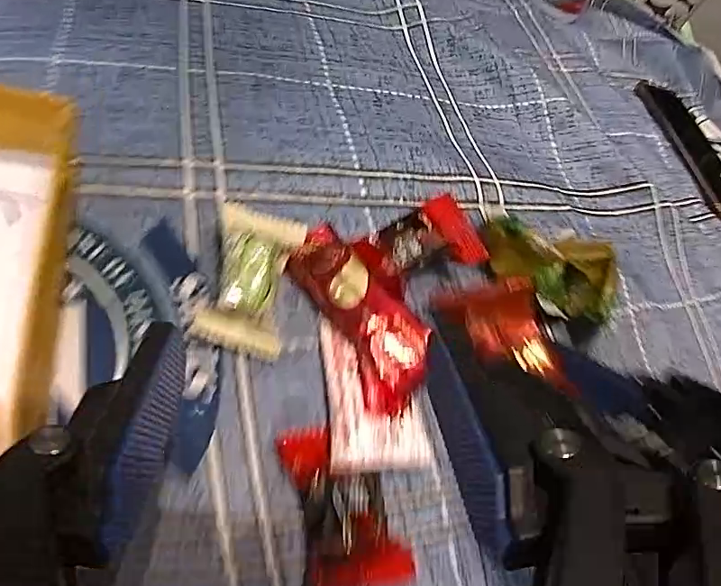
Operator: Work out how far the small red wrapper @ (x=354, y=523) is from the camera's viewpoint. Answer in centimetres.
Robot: Approx. 17.6 cm
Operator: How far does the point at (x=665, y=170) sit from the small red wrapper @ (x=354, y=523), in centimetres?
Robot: Approx. 37.3 cm
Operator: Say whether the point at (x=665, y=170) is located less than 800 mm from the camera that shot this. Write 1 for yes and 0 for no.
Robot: 1
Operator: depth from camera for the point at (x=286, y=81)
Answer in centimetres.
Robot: Approx. 28.6 cm
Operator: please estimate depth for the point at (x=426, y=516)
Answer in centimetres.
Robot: Approx. 20.1 cm
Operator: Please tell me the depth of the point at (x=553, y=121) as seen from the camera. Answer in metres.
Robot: Approx. 0.346 m
